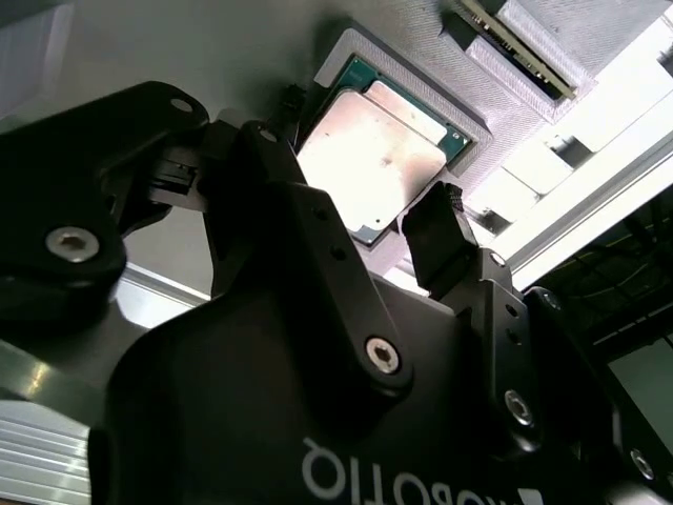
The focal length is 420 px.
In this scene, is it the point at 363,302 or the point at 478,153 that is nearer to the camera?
the point at 363,302

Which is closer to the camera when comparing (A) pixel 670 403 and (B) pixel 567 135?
(B) pixel 567 135

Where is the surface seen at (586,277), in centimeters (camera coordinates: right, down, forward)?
(81.5, 8.4, 133.7)

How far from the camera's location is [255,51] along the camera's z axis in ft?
0.415

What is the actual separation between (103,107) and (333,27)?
6.9 cm

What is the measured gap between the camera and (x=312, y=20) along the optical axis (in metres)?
0.121

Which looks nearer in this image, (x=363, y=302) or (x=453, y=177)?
(x=363, y=302)

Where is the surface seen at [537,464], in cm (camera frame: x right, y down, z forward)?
(3.9, 4.1, 7.9)

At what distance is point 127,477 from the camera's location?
0.050m

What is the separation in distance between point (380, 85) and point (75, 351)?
4.06 inches

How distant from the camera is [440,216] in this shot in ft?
0.470

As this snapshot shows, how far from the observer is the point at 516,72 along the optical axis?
0.355ft

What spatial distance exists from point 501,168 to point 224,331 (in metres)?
0.133

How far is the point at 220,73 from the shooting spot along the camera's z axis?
0.131m

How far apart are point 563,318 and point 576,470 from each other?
0.042 m

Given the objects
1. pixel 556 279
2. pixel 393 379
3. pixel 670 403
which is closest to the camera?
pixel 393 379

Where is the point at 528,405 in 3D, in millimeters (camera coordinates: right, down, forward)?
(37, 29, 79)

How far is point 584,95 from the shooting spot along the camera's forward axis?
0.109 metres

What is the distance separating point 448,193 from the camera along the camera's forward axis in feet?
0.463

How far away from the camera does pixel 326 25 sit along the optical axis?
0.122 meters

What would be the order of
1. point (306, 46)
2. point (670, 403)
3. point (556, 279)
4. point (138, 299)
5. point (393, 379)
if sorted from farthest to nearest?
point (556, 279), point (670, 403), point (138, 299), point (306, 46), point (393, 379)

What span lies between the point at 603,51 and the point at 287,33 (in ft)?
0.314

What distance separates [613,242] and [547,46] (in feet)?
4.459
